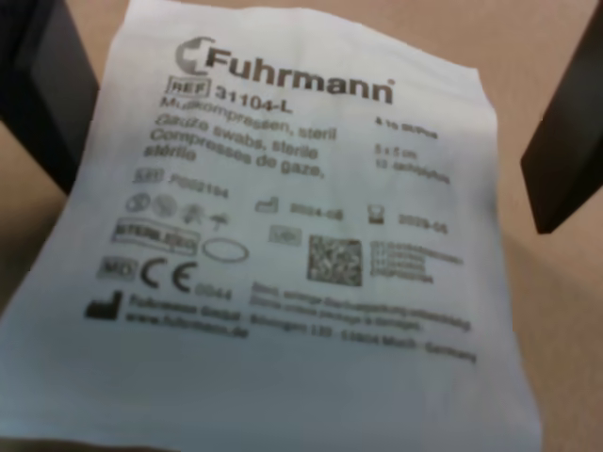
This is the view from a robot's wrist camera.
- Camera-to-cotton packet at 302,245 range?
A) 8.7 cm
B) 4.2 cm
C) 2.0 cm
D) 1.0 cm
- A)
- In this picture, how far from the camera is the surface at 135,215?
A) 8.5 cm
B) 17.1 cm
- A)
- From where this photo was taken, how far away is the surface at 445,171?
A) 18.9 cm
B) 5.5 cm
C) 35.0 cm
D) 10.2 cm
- D)
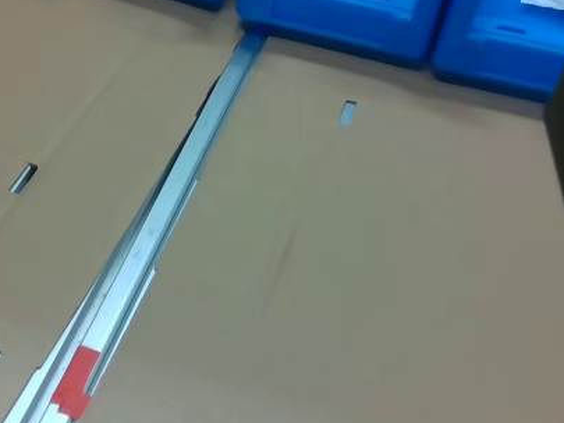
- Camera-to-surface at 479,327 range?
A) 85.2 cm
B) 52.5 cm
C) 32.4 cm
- B)
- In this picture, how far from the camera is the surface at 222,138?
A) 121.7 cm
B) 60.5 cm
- B)
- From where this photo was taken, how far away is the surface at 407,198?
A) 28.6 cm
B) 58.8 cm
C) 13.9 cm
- B)
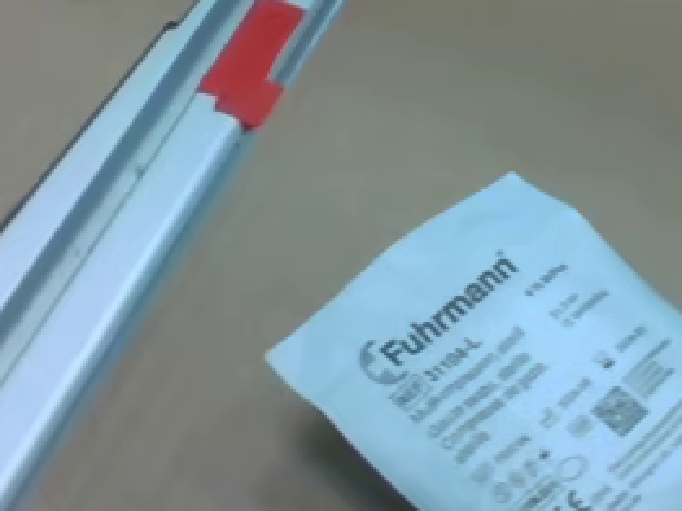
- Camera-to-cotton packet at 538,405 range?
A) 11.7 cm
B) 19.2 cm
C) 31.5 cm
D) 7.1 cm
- C)
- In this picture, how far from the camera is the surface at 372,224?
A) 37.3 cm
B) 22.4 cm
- A)
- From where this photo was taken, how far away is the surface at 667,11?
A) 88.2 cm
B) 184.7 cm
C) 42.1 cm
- C)
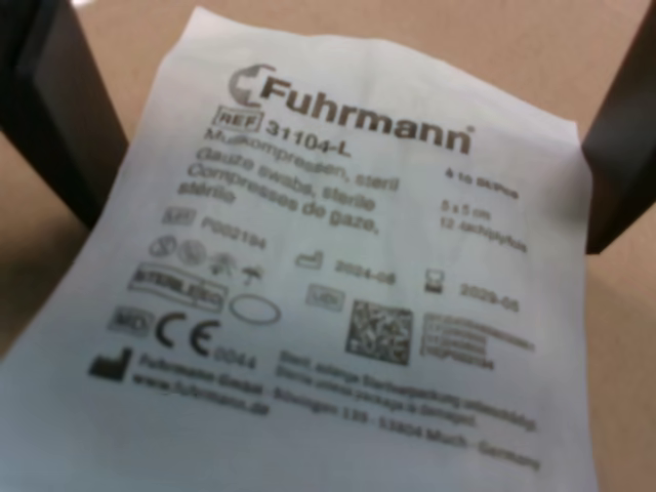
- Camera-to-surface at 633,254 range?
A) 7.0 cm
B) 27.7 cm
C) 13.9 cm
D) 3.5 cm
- C)
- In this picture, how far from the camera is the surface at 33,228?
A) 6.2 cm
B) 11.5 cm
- B)
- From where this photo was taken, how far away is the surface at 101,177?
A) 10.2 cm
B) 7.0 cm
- A)
